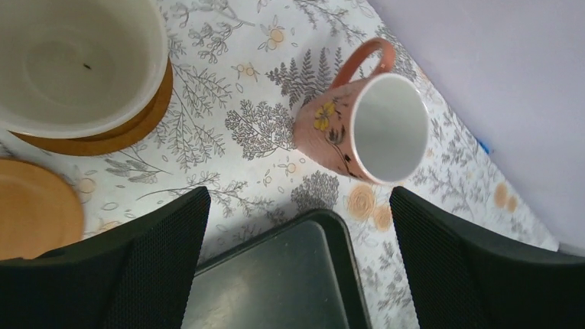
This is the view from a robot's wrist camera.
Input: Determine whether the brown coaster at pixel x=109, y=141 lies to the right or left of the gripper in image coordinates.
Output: Left.
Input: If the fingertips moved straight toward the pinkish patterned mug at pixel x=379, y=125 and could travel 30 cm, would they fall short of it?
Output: No.
